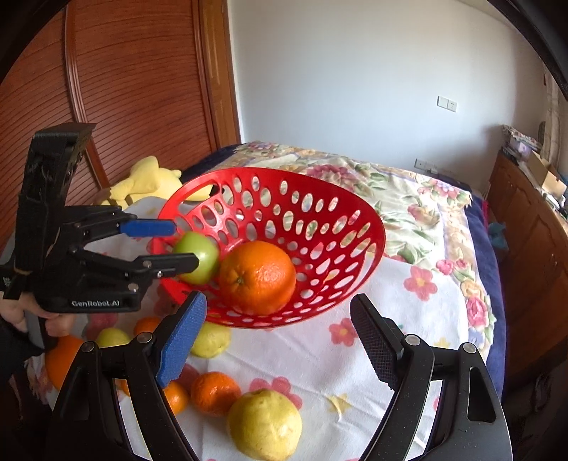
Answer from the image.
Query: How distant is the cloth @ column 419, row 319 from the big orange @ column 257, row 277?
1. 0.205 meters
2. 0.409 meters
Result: 1
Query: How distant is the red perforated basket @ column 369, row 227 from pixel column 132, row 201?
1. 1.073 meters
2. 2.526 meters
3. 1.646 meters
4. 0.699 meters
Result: 4
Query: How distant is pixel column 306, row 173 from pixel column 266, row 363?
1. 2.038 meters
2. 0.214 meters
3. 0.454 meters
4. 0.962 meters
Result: 4
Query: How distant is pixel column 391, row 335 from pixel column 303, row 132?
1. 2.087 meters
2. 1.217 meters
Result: 1
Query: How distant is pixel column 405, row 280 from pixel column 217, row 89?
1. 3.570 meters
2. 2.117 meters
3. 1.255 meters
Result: 2
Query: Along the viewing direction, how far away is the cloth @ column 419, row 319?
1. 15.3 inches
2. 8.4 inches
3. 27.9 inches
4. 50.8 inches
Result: 2
